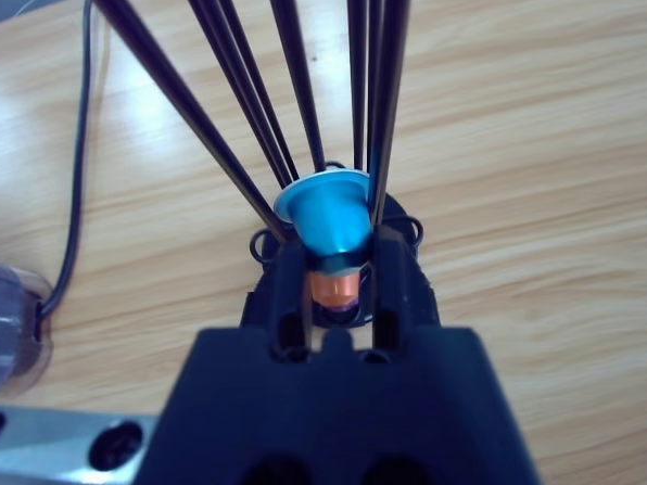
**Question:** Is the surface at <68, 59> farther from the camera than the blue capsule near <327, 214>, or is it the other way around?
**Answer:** The surface at <68, 59> is more distant.

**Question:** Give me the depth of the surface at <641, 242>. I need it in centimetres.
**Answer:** About 21 centimetres.

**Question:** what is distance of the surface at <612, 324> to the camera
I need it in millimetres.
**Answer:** Its depth is about 196 millimetres.

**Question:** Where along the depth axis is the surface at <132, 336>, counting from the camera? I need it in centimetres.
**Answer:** That's 23 centimetres.

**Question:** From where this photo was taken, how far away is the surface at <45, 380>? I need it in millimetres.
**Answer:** About 229 millimetres.

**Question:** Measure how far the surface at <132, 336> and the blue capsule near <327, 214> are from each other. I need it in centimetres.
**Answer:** Estimated: 20 centimetres.

